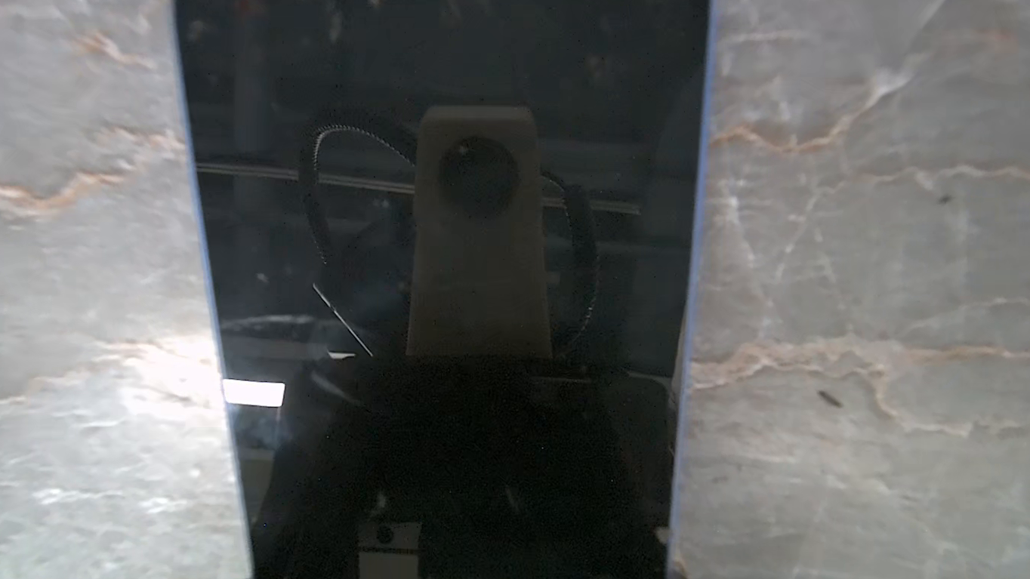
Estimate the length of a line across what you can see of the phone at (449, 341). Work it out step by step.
Actual size ≈ 8.1 cm
Edge pixels: (218, 341), (686, 341)
Size in the image = 686 - 218 = 468 px
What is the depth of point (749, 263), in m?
0.084
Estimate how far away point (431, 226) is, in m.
0.083
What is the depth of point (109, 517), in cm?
10.1
